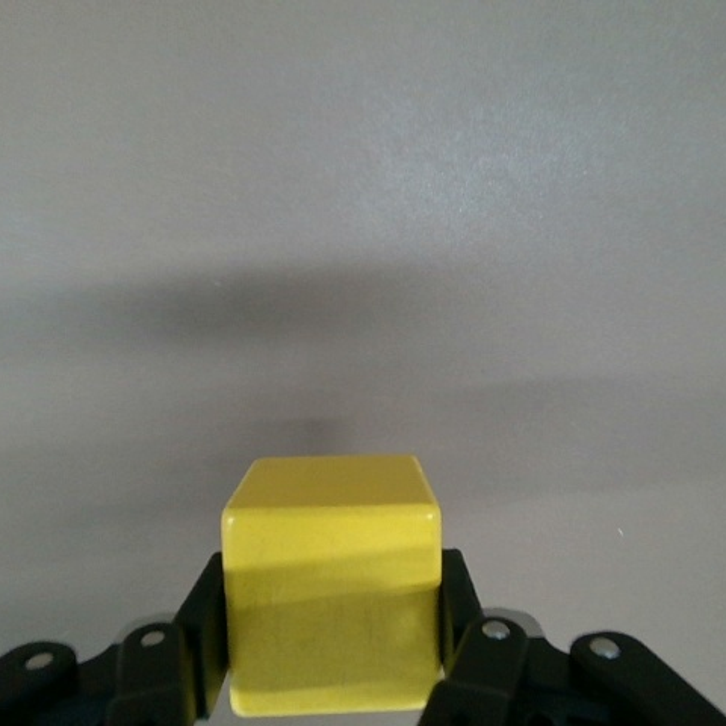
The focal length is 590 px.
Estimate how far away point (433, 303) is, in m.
0.239
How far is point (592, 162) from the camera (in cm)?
22.7
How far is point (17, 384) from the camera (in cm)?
24.6
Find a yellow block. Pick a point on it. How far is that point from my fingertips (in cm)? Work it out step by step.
Where the fingertips would meet: at (337, 578), depth ≈ 16.4 cm
Yellow block: at (330, 548), depth ≈ 12.7 cm
Ahead = object depth - fingertip depth = 12.7 - 16.4 = -3.7 cm
Right of the fingertips ≈ 0.1 cm
Down from the fingertips ≈ -2.0 cm
Straight-line distance = √(ahead² + right² + down²) = √((-3.7)² + 0.1² + (-2.0)²) = 4.2 cm
